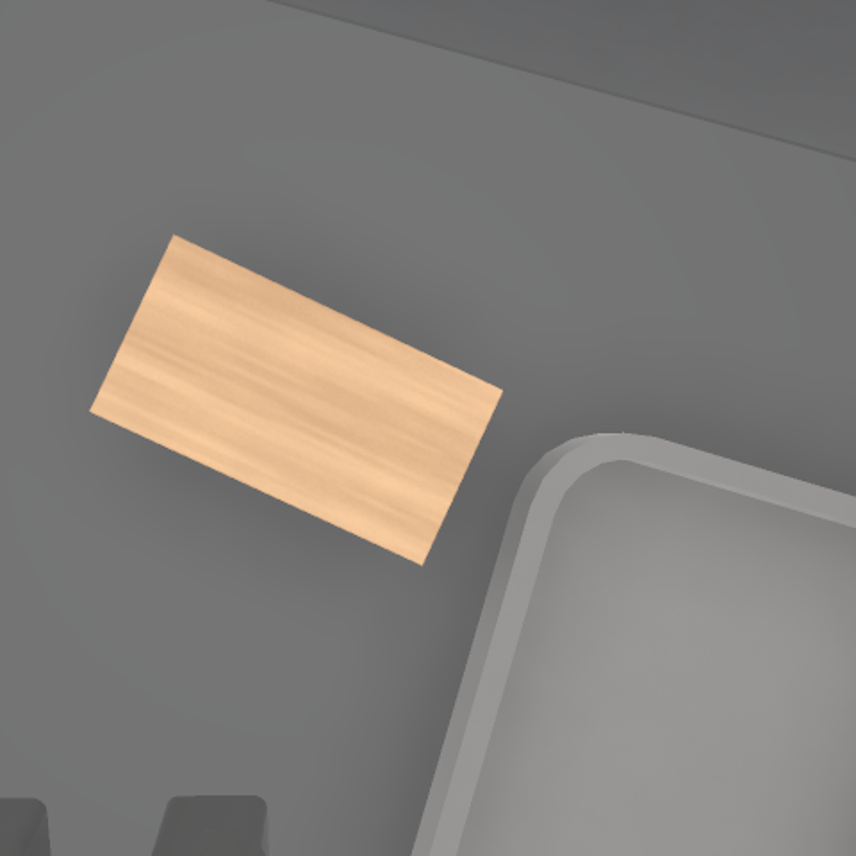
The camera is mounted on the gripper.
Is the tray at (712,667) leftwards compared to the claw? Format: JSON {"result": false}
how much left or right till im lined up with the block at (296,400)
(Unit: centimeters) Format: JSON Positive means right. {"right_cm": 1.2}
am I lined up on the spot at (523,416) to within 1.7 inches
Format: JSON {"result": false}
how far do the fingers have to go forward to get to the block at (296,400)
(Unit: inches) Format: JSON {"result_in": 5.8}
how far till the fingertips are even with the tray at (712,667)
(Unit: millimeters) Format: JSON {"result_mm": 196}
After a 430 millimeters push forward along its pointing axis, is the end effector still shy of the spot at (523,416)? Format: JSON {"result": false}
